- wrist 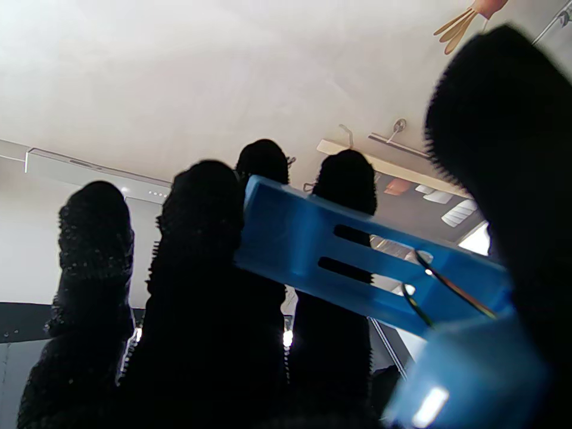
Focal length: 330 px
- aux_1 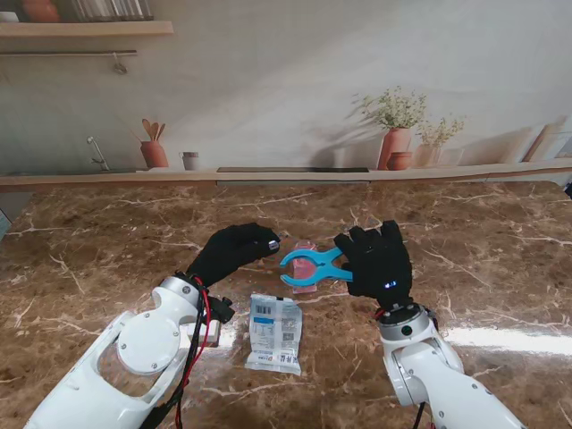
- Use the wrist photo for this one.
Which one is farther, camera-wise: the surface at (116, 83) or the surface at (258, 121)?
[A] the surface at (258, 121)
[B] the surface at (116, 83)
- A
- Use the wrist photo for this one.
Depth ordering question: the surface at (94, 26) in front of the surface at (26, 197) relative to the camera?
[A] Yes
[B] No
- A
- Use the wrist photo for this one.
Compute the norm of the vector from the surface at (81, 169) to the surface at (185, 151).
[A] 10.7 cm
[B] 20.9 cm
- B
